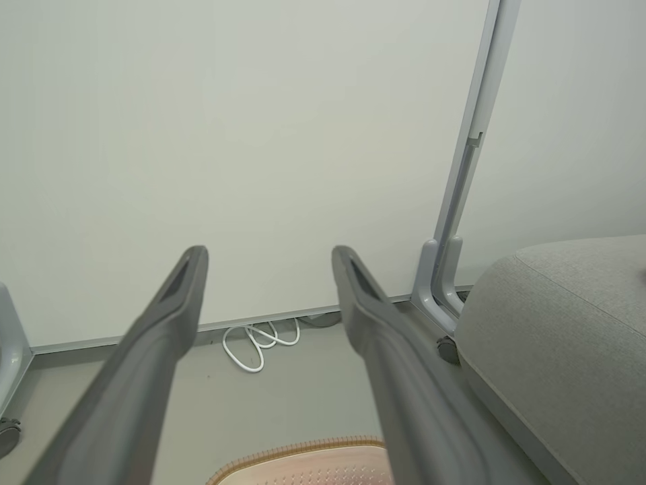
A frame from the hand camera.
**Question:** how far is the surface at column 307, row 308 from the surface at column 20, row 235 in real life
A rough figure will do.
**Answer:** 0.61 meters

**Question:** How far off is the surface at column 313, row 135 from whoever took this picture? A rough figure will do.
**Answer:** 0.64 meters

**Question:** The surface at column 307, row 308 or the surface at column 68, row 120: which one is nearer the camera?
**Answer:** the surface at column 68, row 120

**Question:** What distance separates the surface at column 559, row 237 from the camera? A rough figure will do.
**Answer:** 1.06 meters

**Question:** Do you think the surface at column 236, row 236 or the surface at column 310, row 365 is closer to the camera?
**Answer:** the surface at column 236, row 236

